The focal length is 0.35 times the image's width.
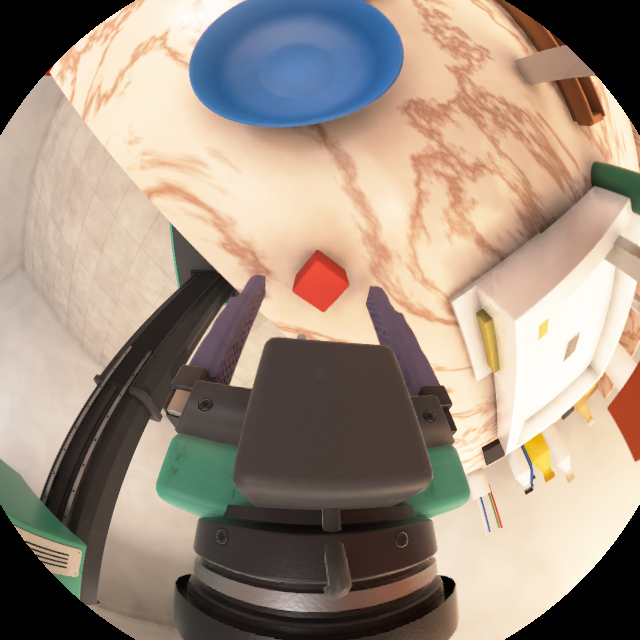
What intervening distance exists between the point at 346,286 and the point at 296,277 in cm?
4.1

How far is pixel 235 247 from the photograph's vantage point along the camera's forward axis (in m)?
0.16

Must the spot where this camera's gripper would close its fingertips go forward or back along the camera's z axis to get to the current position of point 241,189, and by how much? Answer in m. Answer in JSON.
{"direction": "back", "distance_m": 0.028}

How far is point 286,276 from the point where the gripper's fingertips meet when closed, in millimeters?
31

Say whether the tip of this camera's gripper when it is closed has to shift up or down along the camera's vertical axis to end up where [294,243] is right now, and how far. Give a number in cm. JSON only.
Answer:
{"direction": "up", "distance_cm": 3.6}

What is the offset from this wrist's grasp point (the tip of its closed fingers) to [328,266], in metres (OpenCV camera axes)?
(0.008, -0.013, -0.019)

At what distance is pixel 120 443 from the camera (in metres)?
0.25

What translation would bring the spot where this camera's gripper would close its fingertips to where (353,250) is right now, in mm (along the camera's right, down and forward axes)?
(28, -32, 0)

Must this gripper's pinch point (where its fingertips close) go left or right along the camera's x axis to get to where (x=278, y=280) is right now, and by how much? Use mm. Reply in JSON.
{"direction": "left", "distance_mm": 32}

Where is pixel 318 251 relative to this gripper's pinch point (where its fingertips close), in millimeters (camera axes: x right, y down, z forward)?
(1, -28, -6)

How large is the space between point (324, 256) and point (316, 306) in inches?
1.50

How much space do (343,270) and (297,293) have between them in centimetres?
4.2

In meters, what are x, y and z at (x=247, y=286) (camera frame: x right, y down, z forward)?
(-0.048, -0.022, 0.142)

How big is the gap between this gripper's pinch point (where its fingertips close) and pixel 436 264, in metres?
0.11

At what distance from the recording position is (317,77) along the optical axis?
0.281 ft

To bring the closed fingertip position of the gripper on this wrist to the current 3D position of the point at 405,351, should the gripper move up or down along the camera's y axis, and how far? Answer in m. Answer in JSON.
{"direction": "down", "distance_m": 0.038}

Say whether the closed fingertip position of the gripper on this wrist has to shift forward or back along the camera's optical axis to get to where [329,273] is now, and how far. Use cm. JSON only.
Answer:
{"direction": "back", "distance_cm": 2.0}

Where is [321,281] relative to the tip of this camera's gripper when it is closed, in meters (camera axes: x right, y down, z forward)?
(0.003, -0.003, -0.017)

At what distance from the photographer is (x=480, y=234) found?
153mm

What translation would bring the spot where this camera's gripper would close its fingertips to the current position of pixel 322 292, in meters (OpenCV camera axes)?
(0.004, 0.004, -0.012)
